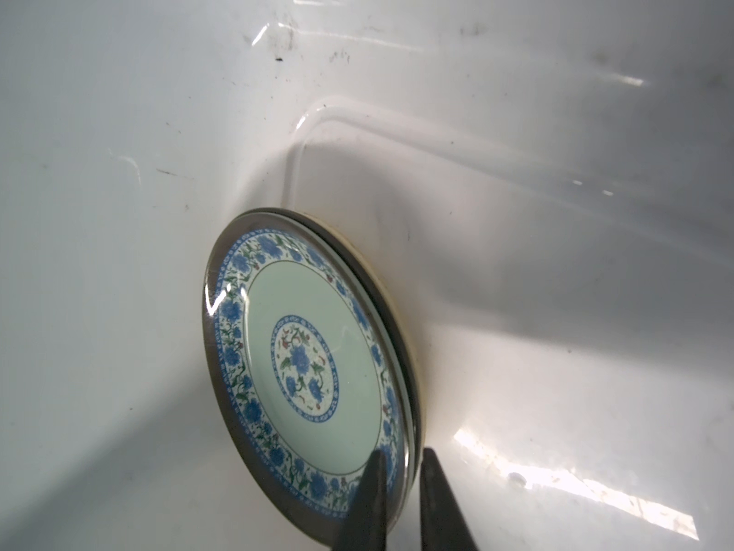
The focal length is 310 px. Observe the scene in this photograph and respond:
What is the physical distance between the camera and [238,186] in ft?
0.534

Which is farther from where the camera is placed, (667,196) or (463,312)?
(463,312)

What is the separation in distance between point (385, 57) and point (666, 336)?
12.0 centimetres

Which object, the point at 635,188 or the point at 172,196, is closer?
the point at 635,188

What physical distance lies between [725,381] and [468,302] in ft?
0.233

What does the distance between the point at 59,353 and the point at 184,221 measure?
7.4 cm

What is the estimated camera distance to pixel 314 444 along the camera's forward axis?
0.515 feet

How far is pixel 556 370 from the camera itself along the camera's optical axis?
9.7 centimetres

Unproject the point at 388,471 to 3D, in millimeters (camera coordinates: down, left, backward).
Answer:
(73, -9, -121)

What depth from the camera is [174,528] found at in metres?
0.186

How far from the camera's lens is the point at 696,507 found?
7.8cm

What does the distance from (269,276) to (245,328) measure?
36mm

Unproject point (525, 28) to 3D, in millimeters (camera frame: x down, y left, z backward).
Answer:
(-61, -43, -81)

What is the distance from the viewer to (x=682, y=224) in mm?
71

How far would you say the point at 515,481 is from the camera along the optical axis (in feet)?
0.371

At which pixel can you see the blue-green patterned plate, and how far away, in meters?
[303, 372], 0.154 meters

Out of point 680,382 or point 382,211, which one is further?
point 382,211

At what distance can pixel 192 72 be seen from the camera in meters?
0.130
